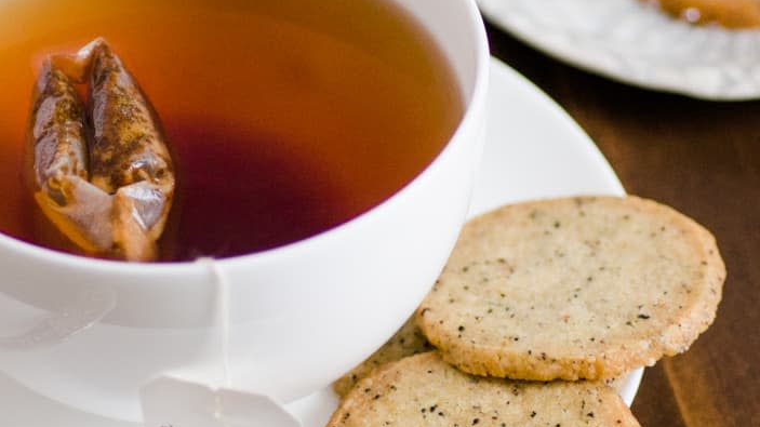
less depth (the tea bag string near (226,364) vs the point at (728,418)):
The tea bag string near (226,364).
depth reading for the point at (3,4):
41.2 cm.
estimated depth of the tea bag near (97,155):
38.6 cm.
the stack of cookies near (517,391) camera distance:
38.0 cm.
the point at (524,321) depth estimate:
38.7 cm.
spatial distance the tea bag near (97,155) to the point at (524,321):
8.3 cm.
